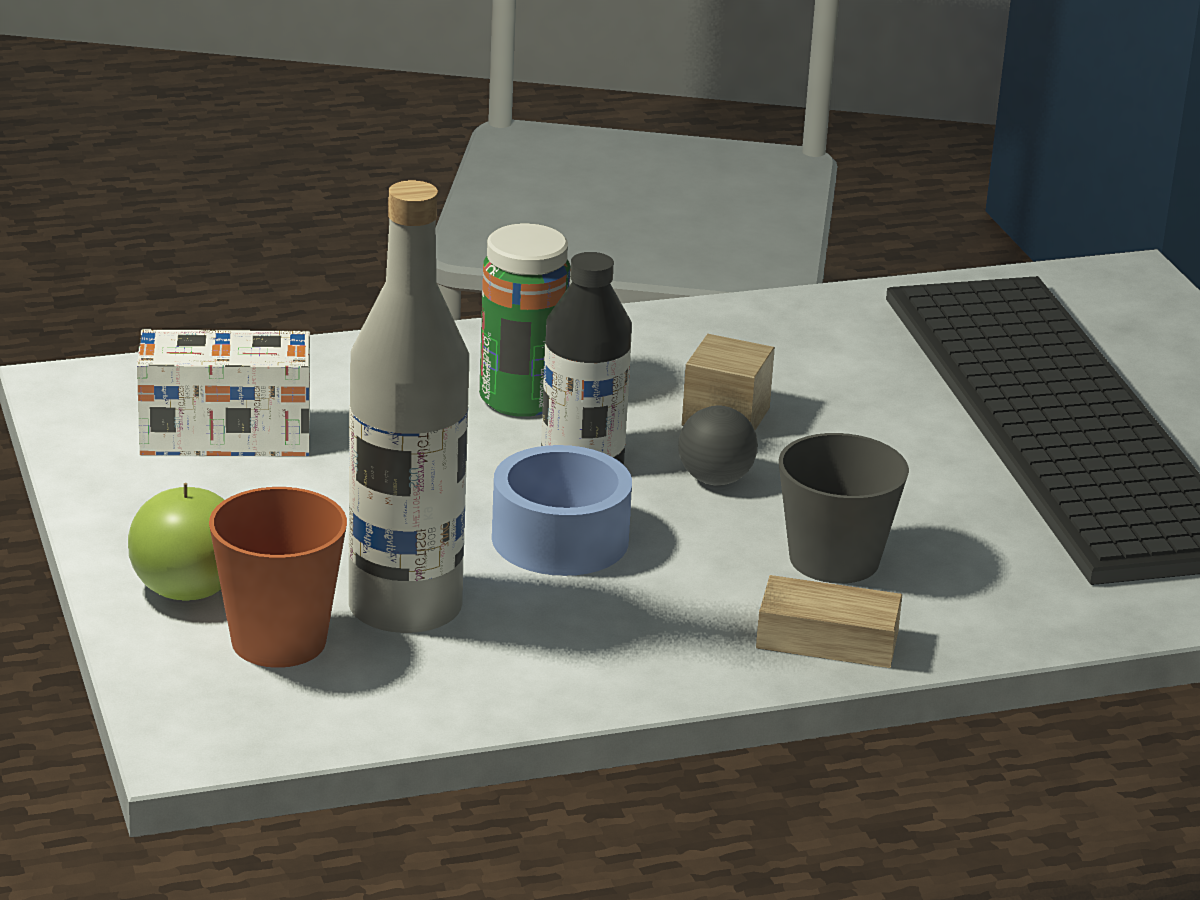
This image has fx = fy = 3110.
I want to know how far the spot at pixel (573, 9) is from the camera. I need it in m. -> 4.97 m.
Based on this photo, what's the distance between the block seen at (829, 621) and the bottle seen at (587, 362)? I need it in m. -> 0.28 m.
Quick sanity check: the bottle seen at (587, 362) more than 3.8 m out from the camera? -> No.
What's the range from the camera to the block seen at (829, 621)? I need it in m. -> 2.02 m.
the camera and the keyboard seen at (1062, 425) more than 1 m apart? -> Yes.
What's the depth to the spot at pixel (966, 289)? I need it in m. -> 2.48 m.
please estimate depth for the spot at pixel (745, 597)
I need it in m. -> 2.10 m.
